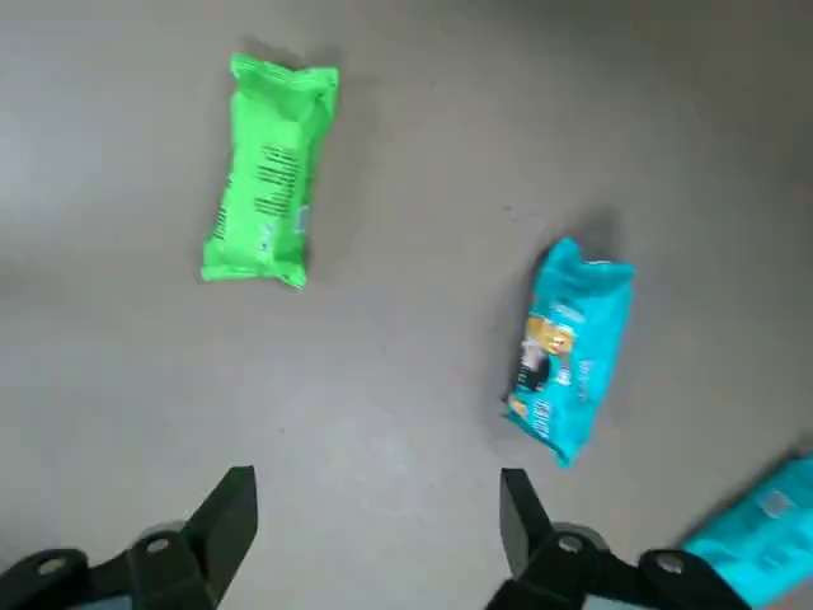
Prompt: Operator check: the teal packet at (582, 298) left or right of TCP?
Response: Right

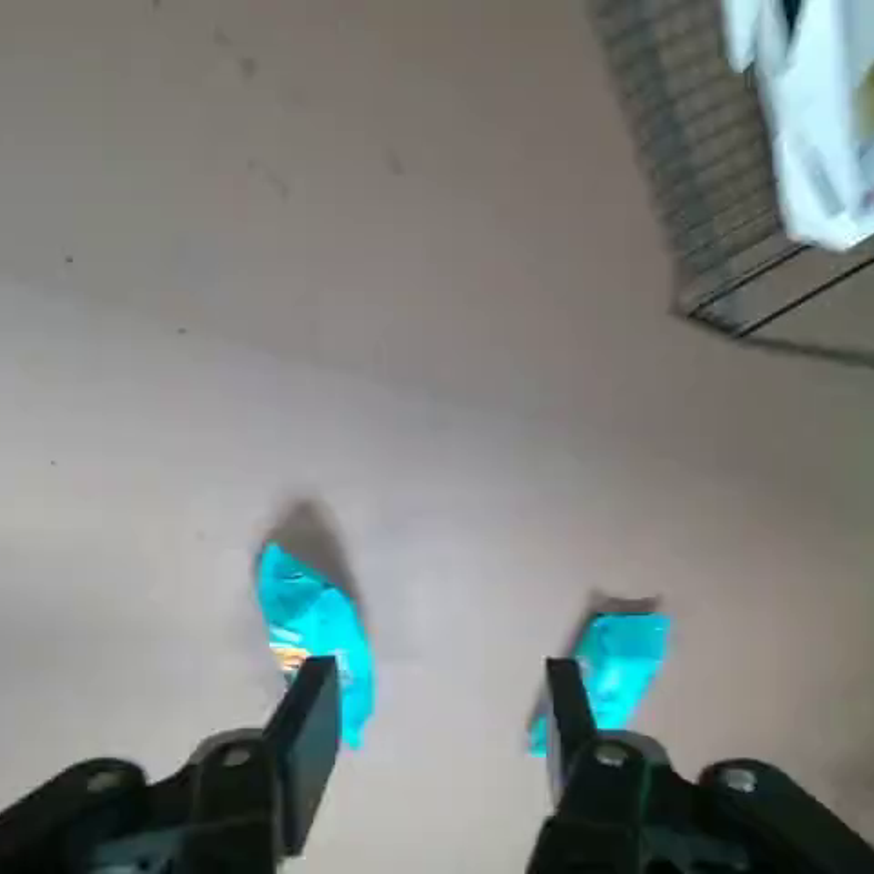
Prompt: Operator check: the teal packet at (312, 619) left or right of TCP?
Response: Left

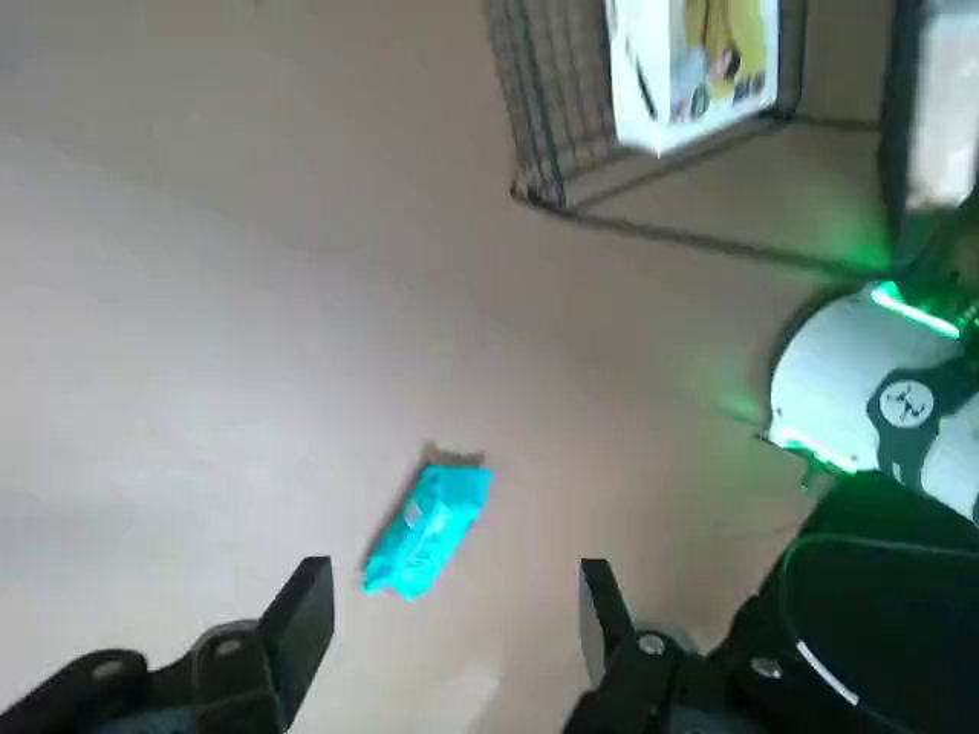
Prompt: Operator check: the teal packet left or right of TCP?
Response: Left

